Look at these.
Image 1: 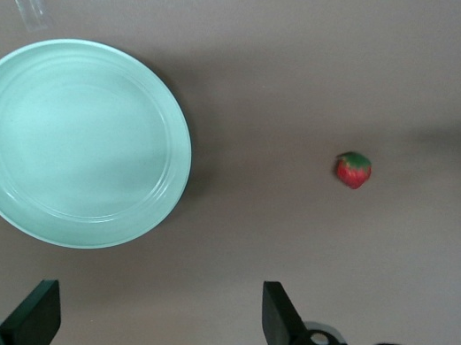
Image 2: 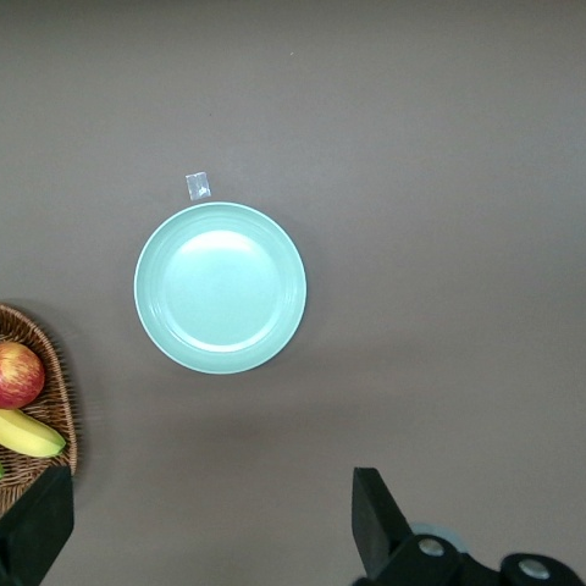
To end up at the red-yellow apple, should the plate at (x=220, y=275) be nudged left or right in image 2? left
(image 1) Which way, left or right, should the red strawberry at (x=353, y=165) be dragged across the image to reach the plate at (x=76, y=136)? left
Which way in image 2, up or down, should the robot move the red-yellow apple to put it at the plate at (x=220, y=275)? up
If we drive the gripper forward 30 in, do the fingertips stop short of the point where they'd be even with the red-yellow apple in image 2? nope
